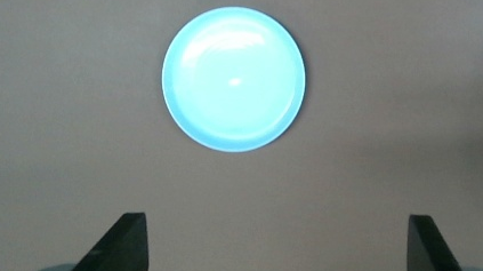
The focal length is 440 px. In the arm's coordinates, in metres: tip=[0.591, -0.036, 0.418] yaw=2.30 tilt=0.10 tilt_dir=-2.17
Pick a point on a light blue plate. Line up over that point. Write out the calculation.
Light blue plate: pixel (234, 79)
Where the gripper would land: (305, 120)
Offset right in the image ≈ -0.092 m
Offset up in the image ≈ 0.056 m
Image right, in the arm's axes = (cos(yaw), sin(yaw)) = (cos(2.30), sin(2.30)) = (-0.666, 0.746)
Image up, in the arm's axes = (-sin(yaw), cos(yaw)) = (-0.746, -0.666)
Move = offset right * image right + offset up * image up = -0.092 * (-0.666, 0.746) + 0.056 * (-0.746, -0.666) = (0.019, -0.106) m
New position = tip + move = (0.591, -0.036) + (0.019, -0.106) = (0.610, -0.142) m
Length of the move = sqrt(0.019^2 + (-0.106)^2) = 0.108 m
Lined up already (within 0.02 m)? 0.108 >= 0.02, so no
